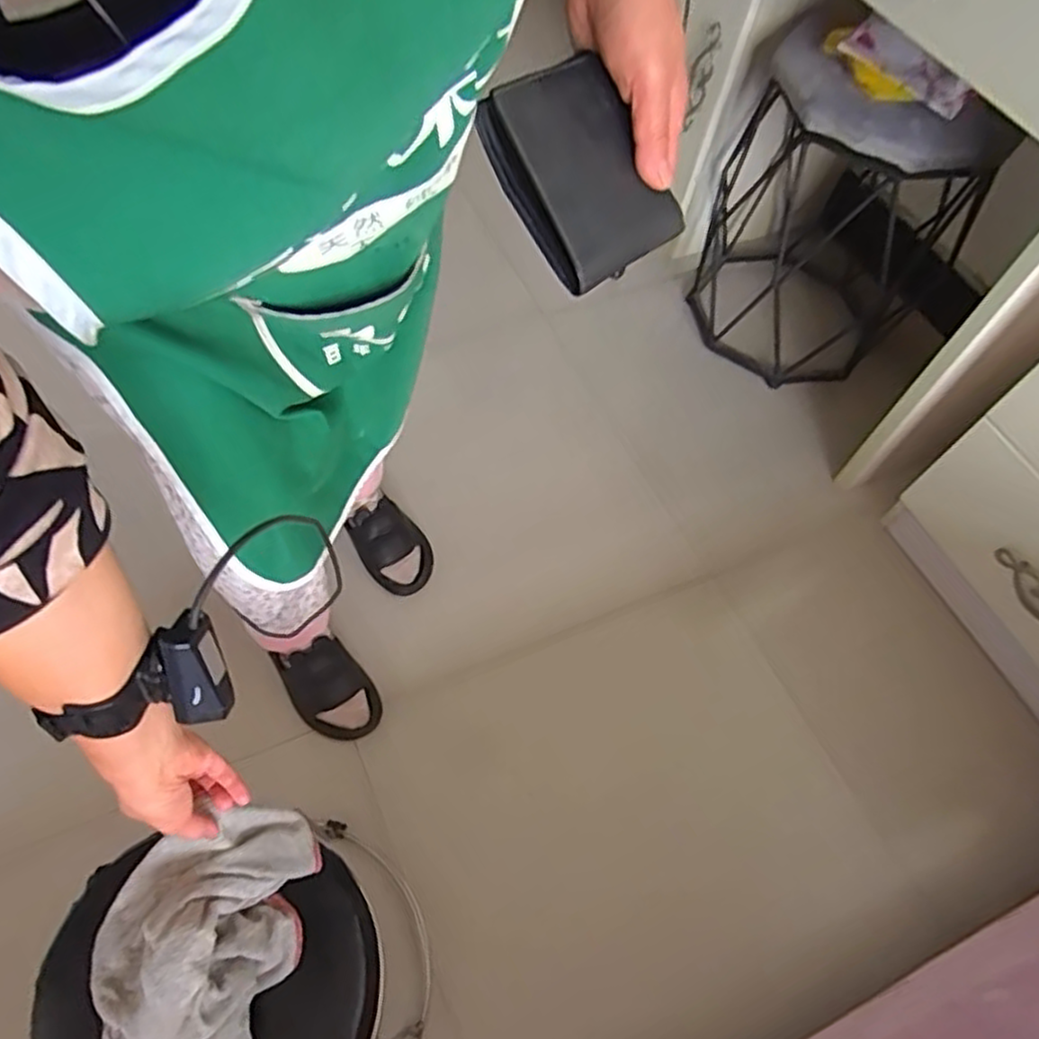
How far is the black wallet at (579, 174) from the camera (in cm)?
40.7
